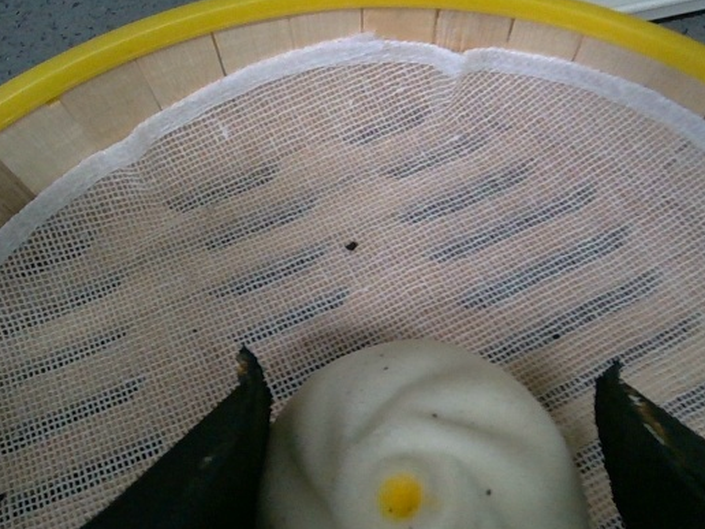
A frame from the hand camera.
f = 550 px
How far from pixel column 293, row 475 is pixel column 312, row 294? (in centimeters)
About 4.9 cm
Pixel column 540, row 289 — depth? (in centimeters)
About 12.4 cm
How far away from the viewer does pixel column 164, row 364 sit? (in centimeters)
About 12.0 cm
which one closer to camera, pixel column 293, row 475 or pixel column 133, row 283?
Pixel column 293, row 475
